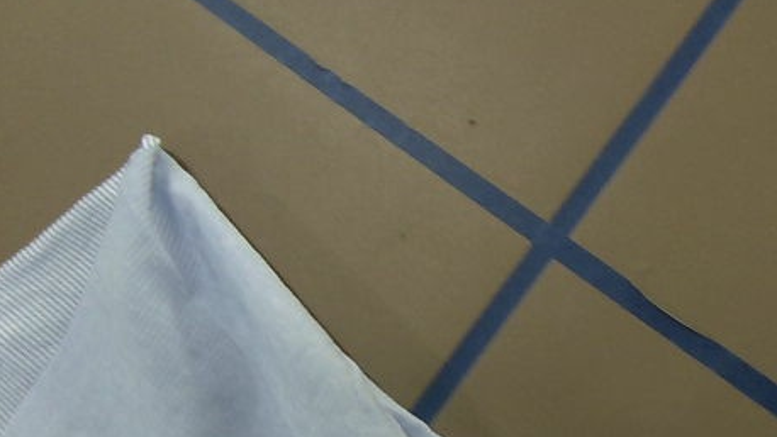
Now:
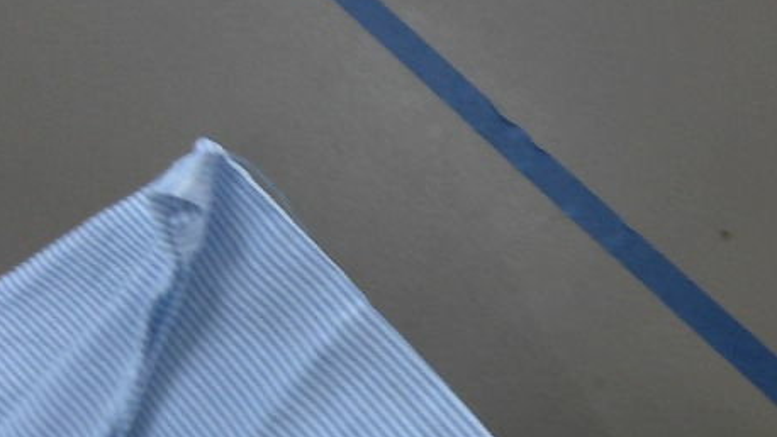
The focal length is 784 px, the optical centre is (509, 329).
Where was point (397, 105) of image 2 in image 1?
[247, 70]
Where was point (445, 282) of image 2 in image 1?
[292, 186]
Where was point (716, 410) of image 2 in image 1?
[477, 241]
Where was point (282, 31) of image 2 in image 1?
[163, 30]
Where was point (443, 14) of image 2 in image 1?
[272, 0]
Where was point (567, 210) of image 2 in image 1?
[368, 123]
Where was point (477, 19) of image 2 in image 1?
[295, 0]
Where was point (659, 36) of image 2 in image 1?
out of view
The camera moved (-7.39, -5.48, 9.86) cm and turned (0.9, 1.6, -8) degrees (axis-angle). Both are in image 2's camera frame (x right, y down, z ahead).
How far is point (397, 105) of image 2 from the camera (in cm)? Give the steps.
Same point in image 1: (247, 70)
Lens distortion: small
Corrected for the turn = (247, 70) rotated by (-0.9, -1.6, 8) degrees = (262, 46)
Disparity in x = 262 − 397 = -135 px
Pixels from centre = 262 − 509 = -247 px
Depth = (focal length × move right − pixels from centre × move ahead) ÷ disparity = (784 × (-7.39) − (-247) × 9.86) ÷ (-135) = (-5793.76 − (-2435.42)) ÷ (-135) = -3358.34 ÷ (-135) = 24.9 cm
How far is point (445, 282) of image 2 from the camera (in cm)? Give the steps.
Same point in image 1: (292, 186)
Lens distortion: small
Corrected for the turn = (292, 186) rotated by (-0.9, -1.6, 8) degrees = (290, 167)
Disparity in x = 290 − 445 = -155 px
Pixels from centre = 290 − 509 = -219 px
Depth = (focal length × move right − pixels from centre × move ahead) ÷ disparity = (784 × (-7.39) − (-219) × 9.86) ÷ (-155) = (-5793.76 − (-2159.34)) ÷ (-155) = -3634.42 ÷ (-155) = 23.4 cm
